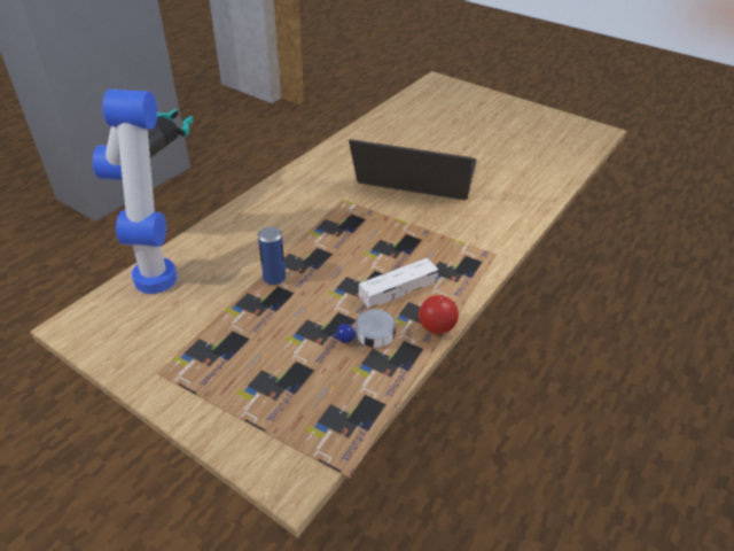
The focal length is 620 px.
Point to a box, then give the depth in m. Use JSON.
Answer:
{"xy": [398, 282], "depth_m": 1.382}

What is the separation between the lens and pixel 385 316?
1312 mm

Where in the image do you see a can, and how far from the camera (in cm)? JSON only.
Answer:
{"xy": [272, 255], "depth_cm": 136.4}

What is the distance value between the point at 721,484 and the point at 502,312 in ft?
3.29

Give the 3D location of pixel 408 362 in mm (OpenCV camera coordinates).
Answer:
(85, 176, 1265)

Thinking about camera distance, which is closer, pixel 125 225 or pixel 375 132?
pixel 125 225

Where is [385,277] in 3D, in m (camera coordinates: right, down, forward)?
(0.042, 0.004, 1.396)

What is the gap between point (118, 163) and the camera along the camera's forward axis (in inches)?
52.89

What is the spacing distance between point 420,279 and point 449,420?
1.01 meters

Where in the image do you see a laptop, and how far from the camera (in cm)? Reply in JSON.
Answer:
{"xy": [412, 169], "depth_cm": 161.9}

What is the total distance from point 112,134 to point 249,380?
578 millimetres

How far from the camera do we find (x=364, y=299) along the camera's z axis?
1.38 meters

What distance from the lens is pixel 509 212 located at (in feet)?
5.45

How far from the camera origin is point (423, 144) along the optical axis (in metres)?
1.92

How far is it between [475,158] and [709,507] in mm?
1372

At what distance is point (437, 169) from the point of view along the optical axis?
1.59 m

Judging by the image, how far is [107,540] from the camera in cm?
191.1

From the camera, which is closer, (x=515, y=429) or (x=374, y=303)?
(x=374, y=303)

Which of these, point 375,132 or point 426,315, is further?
point 375,132

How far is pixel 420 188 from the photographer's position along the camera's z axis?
1700 millimetres
